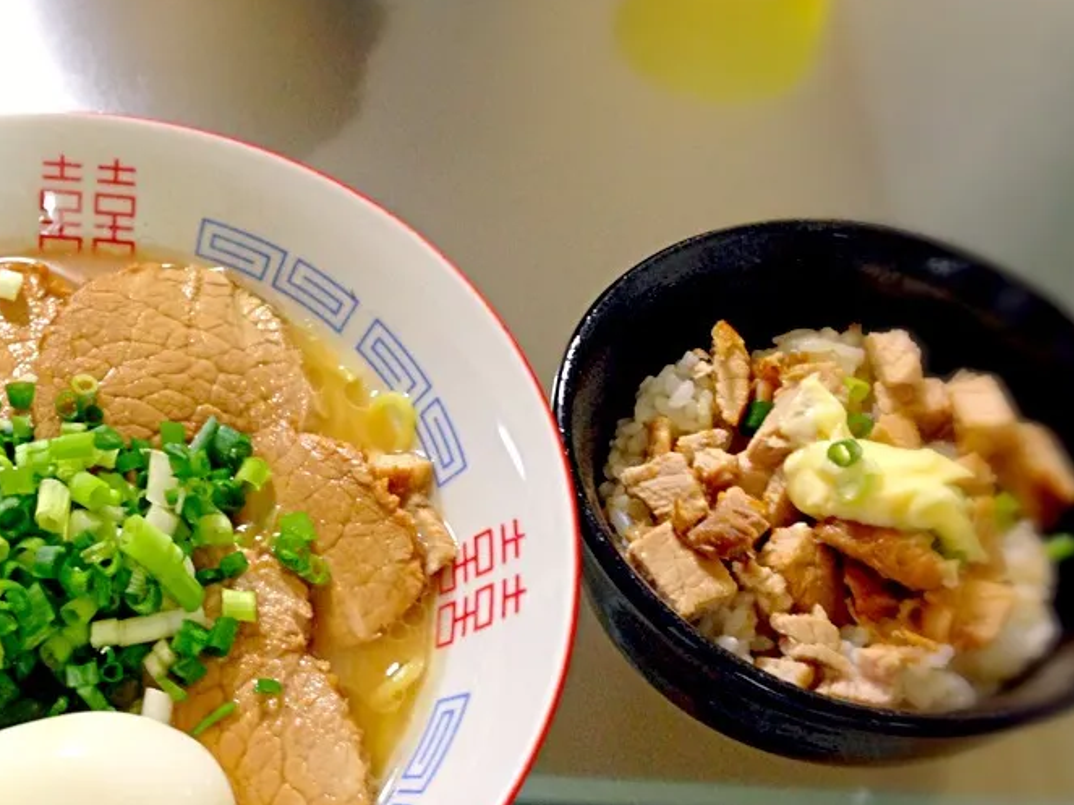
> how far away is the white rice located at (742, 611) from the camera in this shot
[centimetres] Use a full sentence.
The white rice located at (742, 611) sits 23.4 cm from the camera.
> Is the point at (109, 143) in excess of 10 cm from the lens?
Yes.
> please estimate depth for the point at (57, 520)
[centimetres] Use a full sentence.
The distance from the camera to the point at (57, 520) is 23.1 cm.
